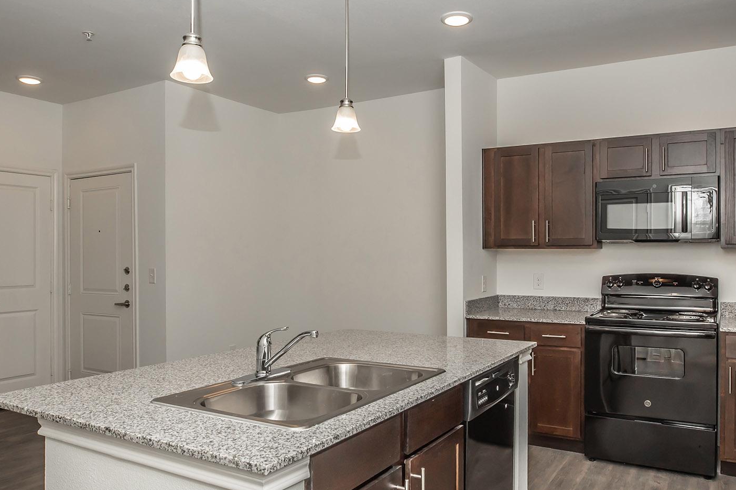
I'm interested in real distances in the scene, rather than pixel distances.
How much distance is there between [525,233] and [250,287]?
103 inches

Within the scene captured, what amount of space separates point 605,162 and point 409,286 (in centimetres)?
195

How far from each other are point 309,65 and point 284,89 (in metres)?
0.72

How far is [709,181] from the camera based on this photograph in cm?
359

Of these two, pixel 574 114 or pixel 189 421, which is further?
pixel 574 114

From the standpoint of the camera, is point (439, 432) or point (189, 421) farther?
point (439, 432)

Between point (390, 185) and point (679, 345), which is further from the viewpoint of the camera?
point (390, 185)

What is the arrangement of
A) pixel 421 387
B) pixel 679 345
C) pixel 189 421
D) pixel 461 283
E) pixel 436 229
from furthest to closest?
pixel 436 229 → pixel 461 283 → pixel 679 345 → pixel 421 387 → pixel 189 421

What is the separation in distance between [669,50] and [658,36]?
1.09 feet

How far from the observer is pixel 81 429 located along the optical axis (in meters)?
1.72

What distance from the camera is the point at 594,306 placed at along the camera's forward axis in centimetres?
424

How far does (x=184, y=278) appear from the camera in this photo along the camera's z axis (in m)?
4.95

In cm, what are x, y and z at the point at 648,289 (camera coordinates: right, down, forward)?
(184, 29, 388)

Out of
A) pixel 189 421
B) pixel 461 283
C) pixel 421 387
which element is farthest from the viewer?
pixel 461 283

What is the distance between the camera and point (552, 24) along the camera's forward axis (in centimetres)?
351

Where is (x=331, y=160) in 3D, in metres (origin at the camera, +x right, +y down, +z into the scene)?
(-0.32, -0.77, 5.62)

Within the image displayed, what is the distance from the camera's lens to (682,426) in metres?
3.41

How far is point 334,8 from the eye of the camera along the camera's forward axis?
3.32 m

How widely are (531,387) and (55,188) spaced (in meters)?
4.42

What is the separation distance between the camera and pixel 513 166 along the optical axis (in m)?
4.27

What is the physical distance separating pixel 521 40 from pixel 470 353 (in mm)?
2193

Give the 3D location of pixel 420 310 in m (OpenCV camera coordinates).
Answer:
(0.45, 0.55, 5.07)

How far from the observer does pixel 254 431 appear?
4.94ft
